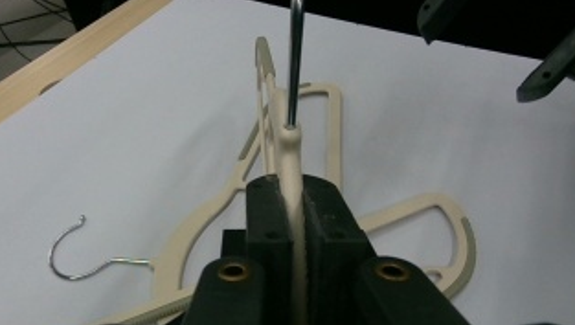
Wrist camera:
* **the spot at (566,109) z distance from camera:** 15.6 in
* **d(the spot at (173,63), the spot at (252,278)):** 16.2 in
* **the spot at (443,153) z-depth:** 13.9 in
